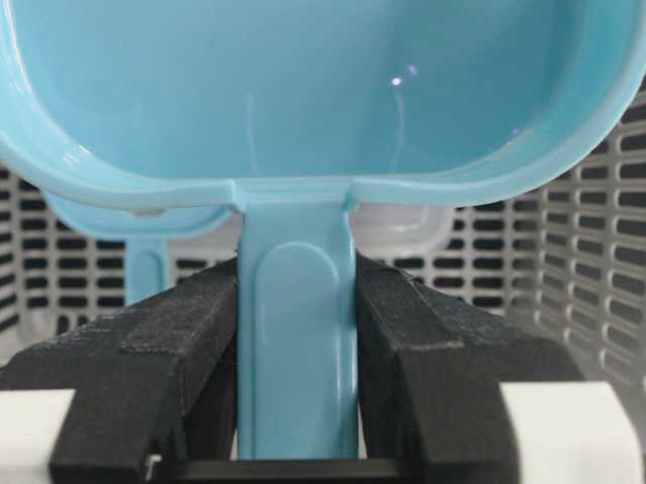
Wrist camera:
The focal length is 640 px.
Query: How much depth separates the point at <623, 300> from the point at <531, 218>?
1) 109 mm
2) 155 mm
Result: 1
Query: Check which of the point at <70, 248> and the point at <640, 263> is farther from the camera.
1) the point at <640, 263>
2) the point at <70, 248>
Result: 2
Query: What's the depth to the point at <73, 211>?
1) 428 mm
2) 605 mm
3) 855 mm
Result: 1
